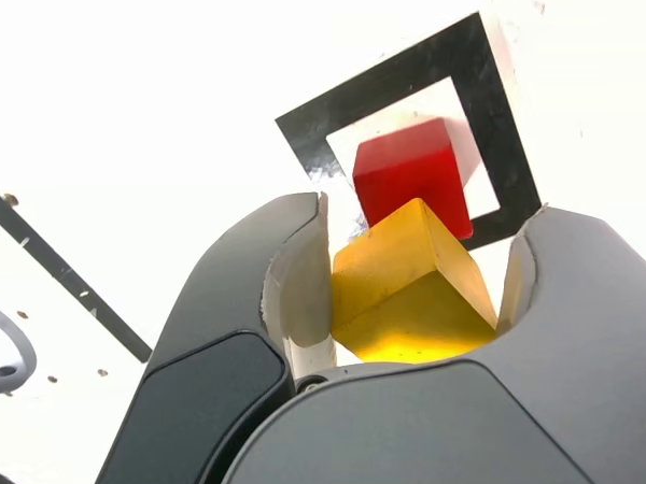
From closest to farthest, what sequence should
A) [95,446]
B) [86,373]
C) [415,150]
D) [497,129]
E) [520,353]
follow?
1. [520,353]
2. [415,150]
3. [497,129]
4. [86,373]
5. [95,446]

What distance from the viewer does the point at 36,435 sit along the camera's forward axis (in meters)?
0.397

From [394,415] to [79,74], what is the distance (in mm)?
220

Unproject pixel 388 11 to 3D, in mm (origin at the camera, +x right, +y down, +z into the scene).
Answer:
(26, -94, 168)

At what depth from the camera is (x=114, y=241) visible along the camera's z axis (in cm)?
25.5

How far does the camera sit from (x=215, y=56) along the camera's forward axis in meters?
0.188

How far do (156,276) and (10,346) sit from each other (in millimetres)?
145

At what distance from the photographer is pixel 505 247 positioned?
0.713 feet

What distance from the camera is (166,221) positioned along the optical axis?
0.790 ft

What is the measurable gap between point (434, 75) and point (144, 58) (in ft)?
0.432

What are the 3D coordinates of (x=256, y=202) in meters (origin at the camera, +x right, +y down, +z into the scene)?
(-0.035, -0.021, 0.225)

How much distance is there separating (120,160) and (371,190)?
0.141 m

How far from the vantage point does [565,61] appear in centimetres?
16.8

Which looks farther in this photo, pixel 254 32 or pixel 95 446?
pixel 95 446

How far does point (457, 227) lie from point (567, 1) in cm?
9.6

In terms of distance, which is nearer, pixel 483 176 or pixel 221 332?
pixel 221 332

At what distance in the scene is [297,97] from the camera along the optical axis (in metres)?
0.192

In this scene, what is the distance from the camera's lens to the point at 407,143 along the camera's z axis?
0.174 m

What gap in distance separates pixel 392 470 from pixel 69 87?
0.230 meters

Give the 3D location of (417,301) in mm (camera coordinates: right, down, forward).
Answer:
(25, 16, 110)

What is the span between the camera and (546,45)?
0.166m

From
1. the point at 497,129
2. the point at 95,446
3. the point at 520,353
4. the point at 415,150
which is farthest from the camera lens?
the point at 95,446

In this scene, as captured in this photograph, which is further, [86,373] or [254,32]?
[86,373]
